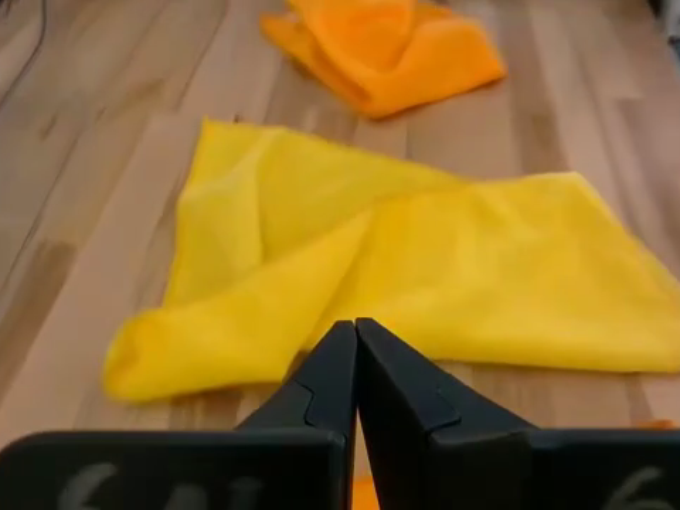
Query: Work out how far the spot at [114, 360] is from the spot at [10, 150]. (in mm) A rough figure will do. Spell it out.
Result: Two hundred thirty-one millimetres
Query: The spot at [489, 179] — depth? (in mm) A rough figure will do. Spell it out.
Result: Three hundred seventy-four millimetres
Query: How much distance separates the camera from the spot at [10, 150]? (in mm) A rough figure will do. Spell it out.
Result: Three hundred forty-seven millimetres
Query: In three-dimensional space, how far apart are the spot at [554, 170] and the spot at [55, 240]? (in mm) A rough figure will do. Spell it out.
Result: Three hundred eighty-four millimetres
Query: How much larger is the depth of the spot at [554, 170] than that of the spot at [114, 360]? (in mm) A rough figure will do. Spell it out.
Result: One hundred fifty-two millimetres
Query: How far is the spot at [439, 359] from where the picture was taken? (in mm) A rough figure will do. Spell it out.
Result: Two hundred seventy-seven millimetres
